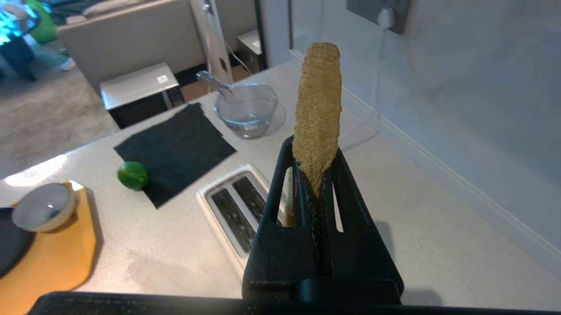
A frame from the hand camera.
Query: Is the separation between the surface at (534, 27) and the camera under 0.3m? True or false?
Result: False.
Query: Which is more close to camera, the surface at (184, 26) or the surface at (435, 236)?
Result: The surface at (435, 236).
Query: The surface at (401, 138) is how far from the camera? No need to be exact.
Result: 0.73m.
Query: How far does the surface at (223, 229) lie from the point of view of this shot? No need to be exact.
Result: 0.46m.
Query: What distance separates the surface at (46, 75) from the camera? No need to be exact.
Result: 2.55m.
